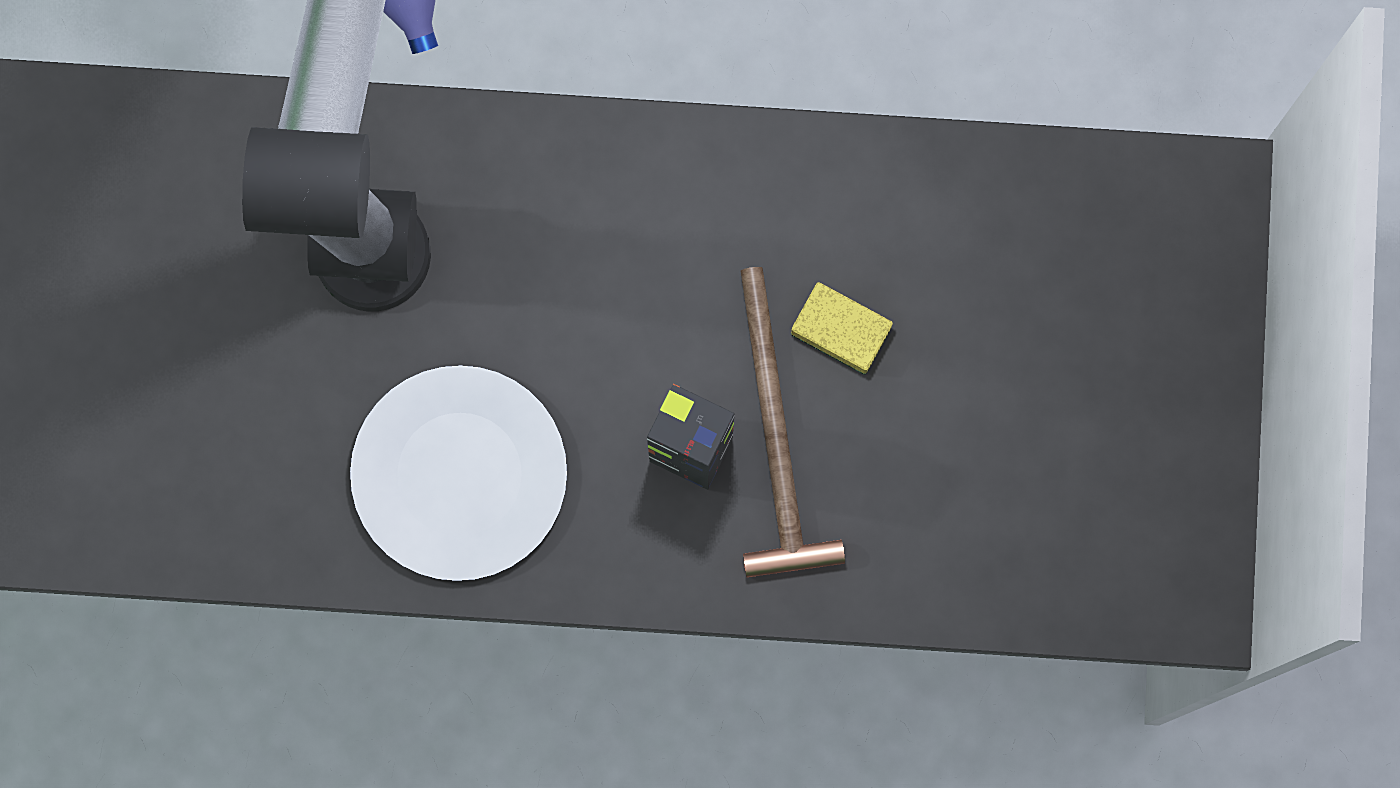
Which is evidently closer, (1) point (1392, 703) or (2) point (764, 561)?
(2) point (764, 561)

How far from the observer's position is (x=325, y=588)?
3.961 m

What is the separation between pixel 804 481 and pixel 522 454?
31.5cm

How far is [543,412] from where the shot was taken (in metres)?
3.972

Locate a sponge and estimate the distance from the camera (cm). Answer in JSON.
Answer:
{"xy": [841, 328], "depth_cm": 396.6}

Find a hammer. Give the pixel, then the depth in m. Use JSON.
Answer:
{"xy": [778, 449], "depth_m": 3.958}

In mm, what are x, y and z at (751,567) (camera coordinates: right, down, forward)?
(57, 191, 3939)

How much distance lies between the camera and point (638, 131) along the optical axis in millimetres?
4036

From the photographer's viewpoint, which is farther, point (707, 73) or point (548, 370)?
point (707, 73)

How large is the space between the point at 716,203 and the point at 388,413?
0.437 meters

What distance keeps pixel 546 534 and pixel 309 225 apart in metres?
0.733

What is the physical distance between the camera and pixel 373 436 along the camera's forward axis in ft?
13.027

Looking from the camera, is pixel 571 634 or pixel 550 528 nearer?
pixel 550 528

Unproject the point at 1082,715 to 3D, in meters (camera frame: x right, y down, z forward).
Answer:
(0.522, 0.439, 4.882)

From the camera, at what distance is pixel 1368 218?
11.351ft

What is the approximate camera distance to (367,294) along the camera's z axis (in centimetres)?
397.3

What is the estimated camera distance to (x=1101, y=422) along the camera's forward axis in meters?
3.988

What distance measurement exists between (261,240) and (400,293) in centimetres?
17.7

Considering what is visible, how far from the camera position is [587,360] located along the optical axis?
13.117 ft
